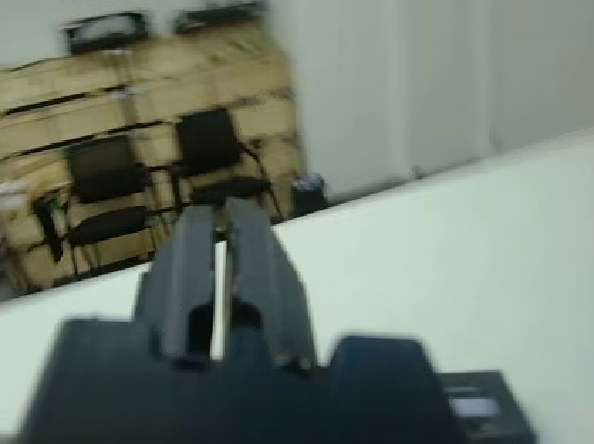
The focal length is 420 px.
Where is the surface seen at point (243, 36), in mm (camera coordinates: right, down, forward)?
(-380, -1307, 3023)

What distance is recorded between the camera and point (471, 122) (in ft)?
10.196

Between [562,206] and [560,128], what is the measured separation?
2.294 meters

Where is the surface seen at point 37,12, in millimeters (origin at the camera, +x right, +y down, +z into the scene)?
(-1909, -1577, 2914)

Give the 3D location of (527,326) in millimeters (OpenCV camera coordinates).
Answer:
(172, 81, 353)

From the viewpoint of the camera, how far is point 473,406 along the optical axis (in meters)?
0.248

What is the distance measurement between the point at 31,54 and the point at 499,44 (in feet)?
10.411

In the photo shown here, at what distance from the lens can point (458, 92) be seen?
3.028 meters

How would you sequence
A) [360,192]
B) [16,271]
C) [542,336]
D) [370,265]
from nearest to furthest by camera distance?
[542,336] → [370,265] → [16,271] → [360,192]

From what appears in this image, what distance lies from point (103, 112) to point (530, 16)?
2.562m

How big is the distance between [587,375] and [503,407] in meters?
0.088

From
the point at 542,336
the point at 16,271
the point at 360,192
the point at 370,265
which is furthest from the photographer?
the point at 360,192

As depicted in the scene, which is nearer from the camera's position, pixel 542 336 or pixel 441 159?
pixel 542 336

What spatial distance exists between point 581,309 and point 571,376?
0.283 feet

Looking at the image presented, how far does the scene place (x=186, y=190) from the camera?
263.1 cm

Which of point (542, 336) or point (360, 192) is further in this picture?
point (360, 192)

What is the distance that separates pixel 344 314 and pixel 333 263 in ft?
0.371

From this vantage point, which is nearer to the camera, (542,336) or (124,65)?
(542,336)

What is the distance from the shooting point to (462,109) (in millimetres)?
3066

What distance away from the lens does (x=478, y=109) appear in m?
3.089

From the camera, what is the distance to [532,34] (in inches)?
101.98

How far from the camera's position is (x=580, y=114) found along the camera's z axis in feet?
7.978

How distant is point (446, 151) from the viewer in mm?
3135
